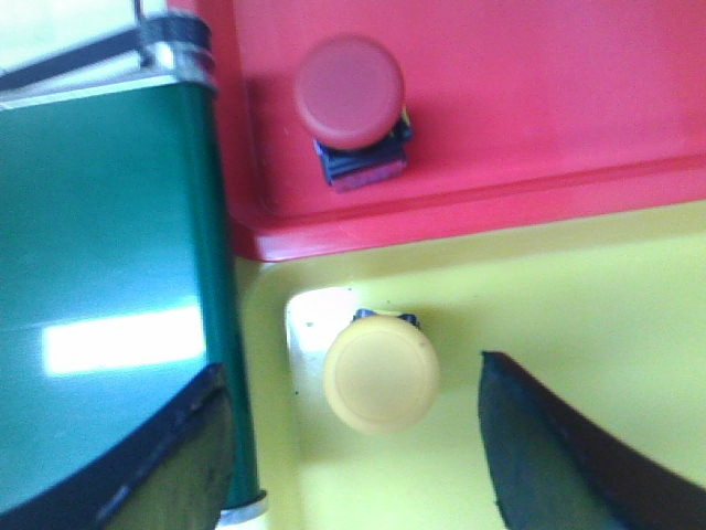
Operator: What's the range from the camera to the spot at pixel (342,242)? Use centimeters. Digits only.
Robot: 23.1
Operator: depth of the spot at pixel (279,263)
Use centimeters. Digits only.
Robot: 23.3
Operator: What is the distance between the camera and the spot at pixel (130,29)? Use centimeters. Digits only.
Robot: 20.8
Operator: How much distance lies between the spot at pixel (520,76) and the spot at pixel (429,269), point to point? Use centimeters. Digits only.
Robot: 10.3
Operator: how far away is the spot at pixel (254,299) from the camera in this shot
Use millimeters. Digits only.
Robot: 239
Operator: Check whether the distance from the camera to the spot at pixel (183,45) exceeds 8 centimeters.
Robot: Yes.
